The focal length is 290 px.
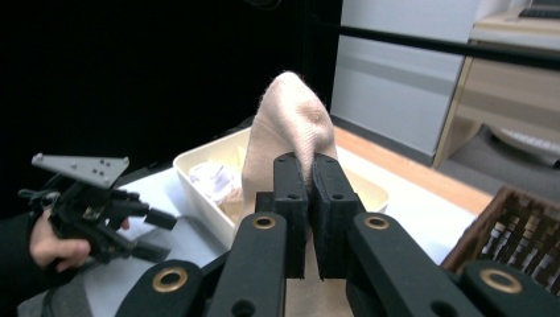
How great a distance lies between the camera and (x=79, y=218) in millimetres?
314

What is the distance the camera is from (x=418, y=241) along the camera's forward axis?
40.7cm

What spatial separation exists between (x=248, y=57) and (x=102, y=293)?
124.3 centimetres

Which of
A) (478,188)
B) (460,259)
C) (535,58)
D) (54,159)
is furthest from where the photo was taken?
(478,188)

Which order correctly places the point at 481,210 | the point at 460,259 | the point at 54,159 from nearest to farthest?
the point at 460,259 → the point at 54,159 → the point at 481,210

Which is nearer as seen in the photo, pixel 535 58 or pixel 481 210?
pixel 481 210

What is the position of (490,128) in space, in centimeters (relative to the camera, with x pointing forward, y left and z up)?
(173.6, -129.0, 18.0)

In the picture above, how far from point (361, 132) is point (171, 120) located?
1100mm

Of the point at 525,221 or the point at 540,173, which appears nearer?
the point at 525,221

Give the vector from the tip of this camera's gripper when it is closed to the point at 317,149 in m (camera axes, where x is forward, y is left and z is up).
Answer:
(0.000, -0.006, 0.010)

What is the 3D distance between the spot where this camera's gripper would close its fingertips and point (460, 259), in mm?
221

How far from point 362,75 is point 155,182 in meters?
1.39

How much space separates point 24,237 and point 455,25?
1.47m

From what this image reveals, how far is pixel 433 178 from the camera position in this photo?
1.809ft

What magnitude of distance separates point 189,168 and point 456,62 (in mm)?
1286

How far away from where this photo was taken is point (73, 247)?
0.30 metres

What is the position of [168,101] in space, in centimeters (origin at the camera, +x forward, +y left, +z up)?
(120.1, 46.5, 24.1)

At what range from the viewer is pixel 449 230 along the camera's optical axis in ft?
1.38

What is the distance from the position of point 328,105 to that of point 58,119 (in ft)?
4.04

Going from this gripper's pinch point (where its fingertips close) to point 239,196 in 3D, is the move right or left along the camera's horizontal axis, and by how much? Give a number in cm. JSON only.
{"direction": "left", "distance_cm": 6.0}

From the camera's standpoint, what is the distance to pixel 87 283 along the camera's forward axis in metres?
0.36

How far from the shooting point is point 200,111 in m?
1.33

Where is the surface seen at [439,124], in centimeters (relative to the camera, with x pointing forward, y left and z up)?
(142.8, -80.0, 16.8)

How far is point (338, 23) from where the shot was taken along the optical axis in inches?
53.11

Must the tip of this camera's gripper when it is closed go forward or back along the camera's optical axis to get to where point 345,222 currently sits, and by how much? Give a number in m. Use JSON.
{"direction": "back", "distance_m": 0.037}

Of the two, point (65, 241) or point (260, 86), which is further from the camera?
point (260, 86)

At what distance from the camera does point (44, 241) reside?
1.008 feet
